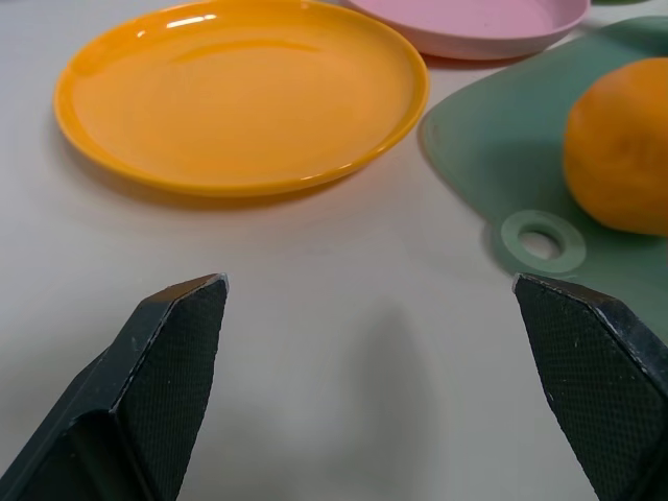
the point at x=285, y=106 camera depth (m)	0.240
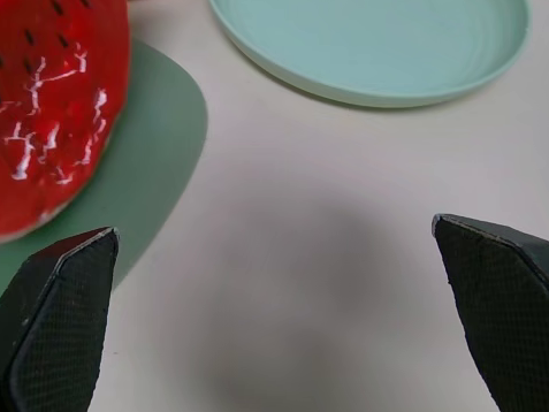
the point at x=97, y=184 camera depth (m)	0.199
